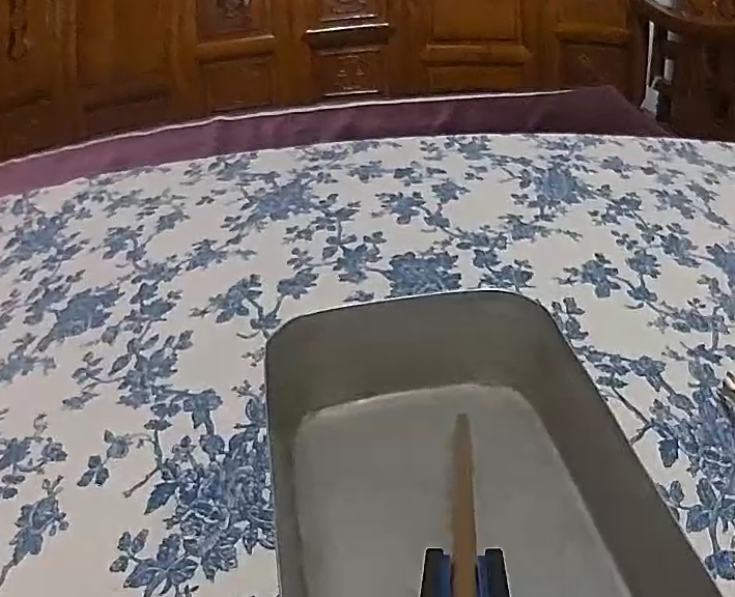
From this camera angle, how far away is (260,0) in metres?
1.168

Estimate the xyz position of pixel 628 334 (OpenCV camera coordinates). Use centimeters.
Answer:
(14.8, 1.8, 34.1)

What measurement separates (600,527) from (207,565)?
0.521 ft

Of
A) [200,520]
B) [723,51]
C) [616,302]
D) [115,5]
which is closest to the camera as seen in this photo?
[200,520]

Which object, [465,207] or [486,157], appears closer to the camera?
[465,207]

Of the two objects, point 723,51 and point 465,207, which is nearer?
point 465,207

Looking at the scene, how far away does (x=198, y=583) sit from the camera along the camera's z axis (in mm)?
226

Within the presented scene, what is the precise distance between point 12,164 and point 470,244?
44.45 inches

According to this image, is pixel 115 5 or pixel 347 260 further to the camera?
pixel 115 5

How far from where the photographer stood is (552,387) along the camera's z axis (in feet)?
0.889

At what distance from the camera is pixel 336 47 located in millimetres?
1196

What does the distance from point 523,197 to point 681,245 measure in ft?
0.442

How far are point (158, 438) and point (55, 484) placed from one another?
59 millimetres

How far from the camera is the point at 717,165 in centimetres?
57.9

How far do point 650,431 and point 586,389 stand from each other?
68 millimetres

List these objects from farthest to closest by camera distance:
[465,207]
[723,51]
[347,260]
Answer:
[723,51] > [465,207] > [347,260]

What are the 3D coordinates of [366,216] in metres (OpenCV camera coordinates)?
(-0.002, -0.063, 0.487)

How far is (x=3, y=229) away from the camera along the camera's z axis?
559mm

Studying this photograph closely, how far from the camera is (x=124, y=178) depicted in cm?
62.2

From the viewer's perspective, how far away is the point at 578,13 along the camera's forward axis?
116.9cm

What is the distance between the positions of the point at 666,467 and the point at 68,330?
1.189 ft

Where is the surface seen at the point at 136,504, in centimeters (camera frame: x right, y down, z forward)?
(-10.6, 8.7, 26.2)

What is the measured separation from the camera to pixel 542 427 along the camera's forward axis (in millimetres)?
279
